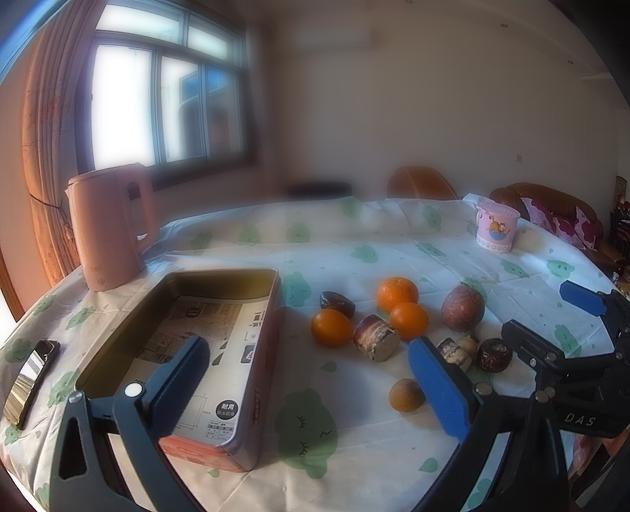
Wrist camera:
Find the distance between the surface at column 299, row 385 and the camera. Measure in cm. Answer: 17.7 centimeters
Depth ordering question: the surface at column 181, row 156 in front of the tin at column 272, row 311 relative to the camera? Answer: nope
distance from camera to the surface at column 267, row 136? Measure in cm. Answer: 211.8 centimeters
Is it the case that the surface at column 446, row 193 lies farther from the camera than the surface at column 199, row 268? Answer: yep
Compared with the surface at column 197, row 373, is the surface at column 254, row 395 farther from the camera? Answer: yep
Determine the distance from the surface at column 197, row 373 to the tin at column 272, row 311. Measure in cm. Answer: 12.2 centimeters
